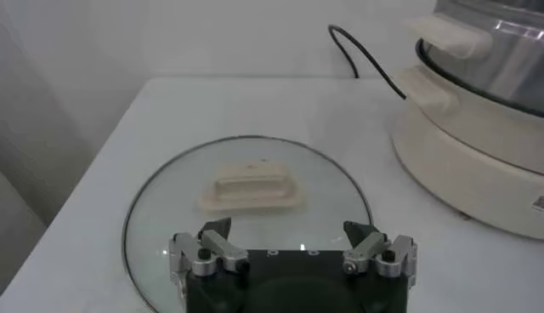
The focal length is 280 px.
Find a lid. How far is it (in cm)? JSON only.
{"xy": [301, 226], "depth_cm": 32.5}
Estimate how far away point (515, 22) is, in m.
0.24
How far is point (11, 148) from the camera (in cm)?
66.7
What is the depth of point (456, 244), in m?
0.32
